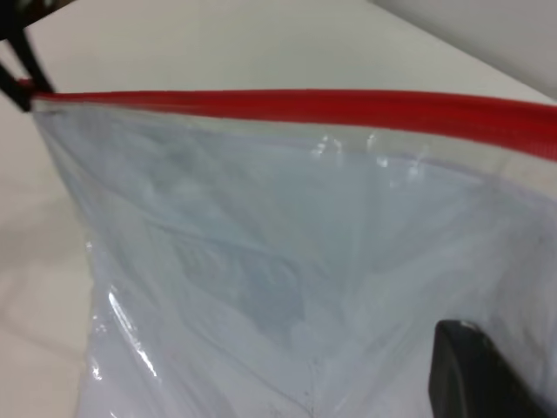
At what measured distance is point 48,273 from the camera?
43.4cm

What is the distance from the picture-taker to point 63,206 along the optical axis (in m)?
0.480

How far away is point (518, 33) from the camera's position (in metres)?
0.451

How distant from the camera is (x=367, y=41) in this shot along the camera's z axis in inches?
20.57

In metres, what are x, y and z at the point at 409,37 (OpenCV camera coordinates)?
(0.130, -0.168, 0.510)

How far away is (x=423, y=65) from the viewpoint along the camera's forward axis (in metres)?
0.478

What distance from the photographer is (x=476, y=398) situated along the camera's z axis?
0.092 meters

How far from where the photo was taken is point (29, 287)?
43.1 cm

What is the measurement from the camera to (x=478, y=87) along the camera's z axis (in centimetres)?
44.6

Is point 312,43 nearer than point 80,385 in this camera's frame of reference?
No

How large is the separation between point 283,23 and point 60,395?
42.5cm

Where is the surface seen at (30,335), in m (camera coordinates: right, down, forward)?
(-0.181, 0.091, 0.399)

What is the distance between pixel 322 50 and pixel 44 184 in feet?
0.983

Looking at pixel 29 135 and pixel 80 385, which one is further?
pixel 29 135

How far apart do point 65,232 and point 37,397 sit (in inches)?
5.73

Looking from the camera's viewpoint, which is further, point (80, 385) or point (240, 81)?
point (240, 81)

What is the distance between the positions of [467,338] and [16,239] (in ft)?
1.459

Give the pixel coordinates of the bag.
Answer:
(260, 261)

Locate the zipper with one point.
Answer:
[348, 109]
